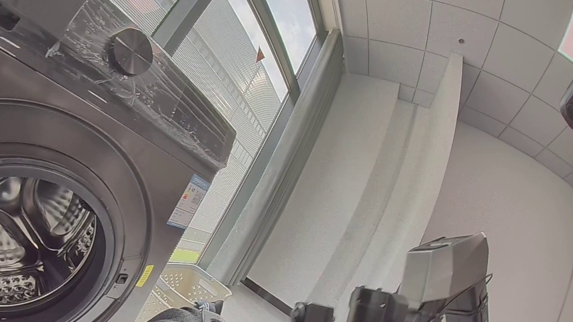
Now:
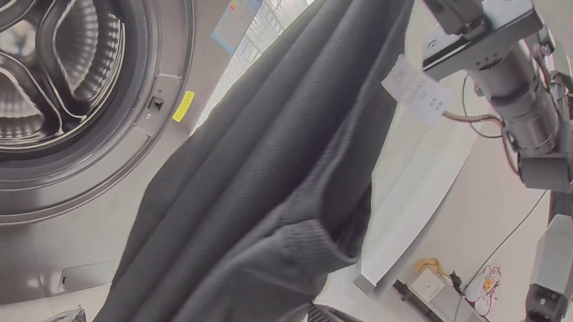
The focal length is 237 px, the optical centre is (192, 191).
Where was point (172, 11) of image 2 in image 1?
[133, 214]
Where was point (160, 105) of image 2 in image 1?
[125, 278]
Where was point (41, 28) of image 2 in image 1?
[24, 181]
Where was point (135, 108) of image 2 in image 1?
[105, 285]
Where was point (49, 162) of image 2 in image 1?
out of view
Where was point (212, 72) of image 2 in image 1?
[168, 246]
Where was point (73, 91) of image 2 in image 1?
[51, 228]
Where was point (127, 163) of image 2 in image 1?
[98, 320]
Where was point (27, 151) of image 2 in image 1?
[16, 310]
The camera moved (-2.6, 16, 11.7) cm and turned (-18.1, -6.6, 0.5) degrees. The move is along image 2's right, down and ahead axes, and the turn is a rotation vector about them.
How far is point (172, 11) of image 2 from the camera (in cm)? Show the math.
In image 1: (133, 214)
Lens distortion: too large to triangulate
Estimated depth: about 27.2 cm
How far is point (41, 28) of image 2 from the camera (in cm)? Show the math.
In image 1: (24, 181)
Lens distortion: too large to triangulate
Estimated depth: about 37.1 cm
